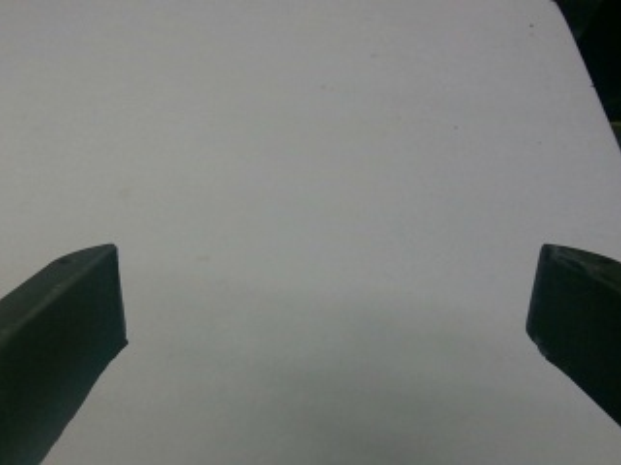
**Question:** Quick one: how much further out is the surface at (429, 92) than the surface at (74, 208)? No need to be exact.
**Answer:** 7 centimetres

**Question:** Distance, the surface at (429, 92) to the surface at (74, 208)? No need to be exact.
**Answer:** 21 centimetres

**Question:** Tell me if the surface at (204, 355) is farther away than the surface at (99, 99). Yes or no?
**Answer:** no

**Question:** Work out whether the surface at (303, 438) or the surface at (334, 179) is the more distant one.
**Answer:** the surface at (334, 179)

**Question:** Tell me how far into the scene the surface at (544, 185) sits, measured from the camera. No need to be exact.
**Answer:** 22 centimetres

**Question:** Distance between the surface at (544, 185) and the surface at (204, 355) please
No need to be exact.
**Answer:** 18 centimetres

